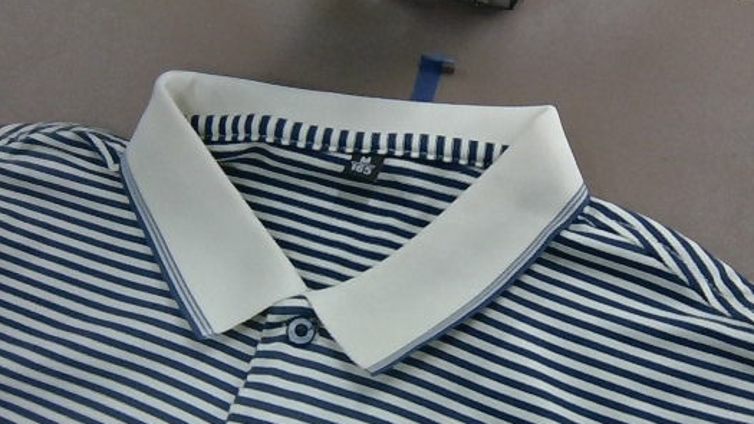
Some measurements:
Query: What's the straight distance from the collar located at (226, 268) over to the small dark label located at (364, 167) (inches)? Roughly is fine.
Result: 3 in
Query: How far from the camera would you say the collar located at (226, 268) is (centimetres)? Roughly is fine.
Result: 26 cm
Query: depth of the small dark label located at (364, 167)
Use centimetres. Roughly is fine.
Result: 27 cm
